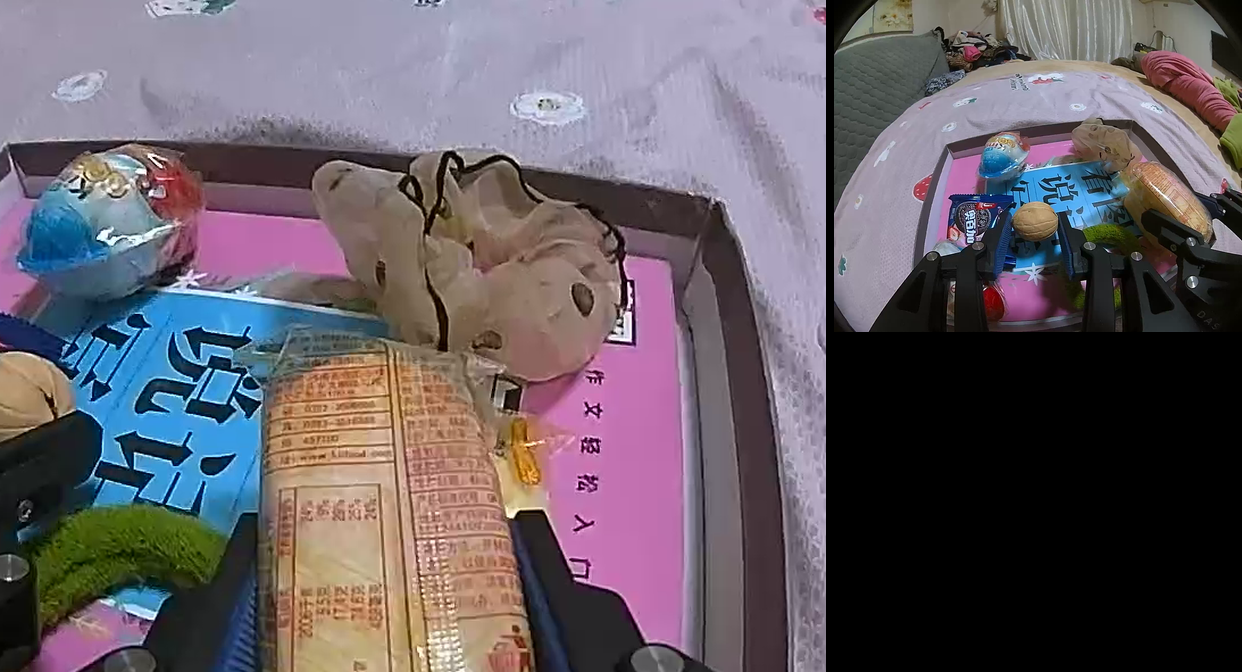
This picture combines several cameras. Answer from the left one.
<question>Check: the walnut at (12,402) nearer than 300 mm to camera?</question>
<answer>Yes.</answer>
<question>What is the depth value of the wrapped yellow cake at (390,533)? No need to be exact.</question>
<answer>The wrapped yellow cake at (390,533) is at a depth of 99 mm.</answer>
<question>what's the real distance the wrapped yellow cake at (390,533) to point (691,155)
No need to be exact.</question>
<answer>The 3D distance between the wrapped yellow cake at (390,533) and point (691,155) comes to 253 mm.</answer>
